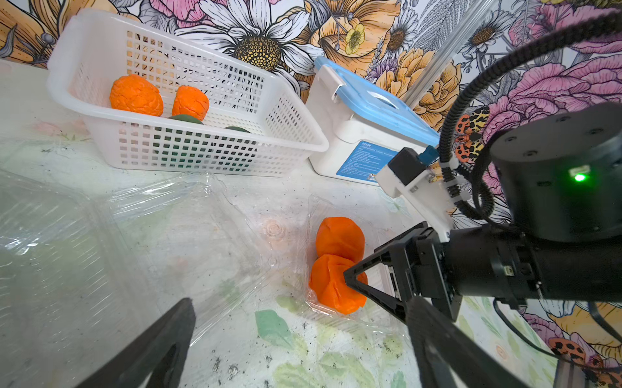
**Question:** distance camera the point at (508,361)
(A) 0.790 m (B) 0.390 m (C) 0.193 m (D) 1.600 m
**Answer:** (B)

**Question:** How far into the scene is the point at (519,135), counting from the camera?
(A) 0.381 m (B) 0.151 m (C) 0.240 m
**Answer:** (B)

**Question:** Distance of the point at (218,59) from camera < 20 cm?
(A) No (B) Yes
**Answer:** (A)

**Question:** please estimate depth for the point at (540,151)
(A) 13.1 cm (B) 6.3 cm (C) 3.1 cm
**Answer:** (A)

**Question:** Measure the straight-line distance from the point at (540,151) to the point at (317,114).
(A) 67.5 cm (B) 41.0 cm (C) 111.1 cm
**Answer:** (B)

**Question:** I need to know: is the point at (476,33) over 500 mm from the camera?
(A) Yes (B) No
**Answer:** (A)

